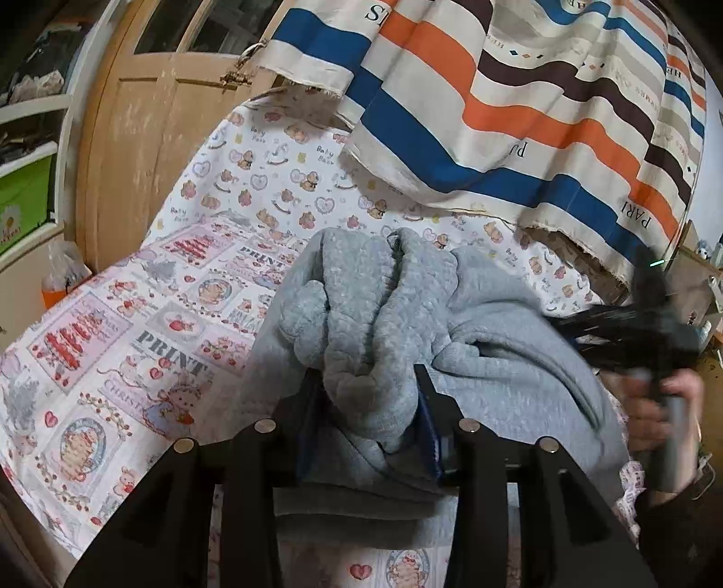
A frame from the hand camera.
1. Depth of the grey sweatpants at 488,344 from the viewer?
About 151mm.
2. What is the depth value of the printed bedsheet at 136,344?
About 133mm.
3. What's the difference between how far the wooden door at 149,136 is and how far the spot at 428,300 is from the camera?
About 403mm.
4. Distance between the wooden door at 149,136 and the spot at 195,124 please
About 188mm.
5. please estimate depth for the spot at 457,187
About 396mm.
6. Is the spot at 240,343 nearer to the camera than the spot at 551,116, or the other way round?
The spot at 240,343.
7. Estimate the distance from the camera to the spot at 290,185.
About 457mm.
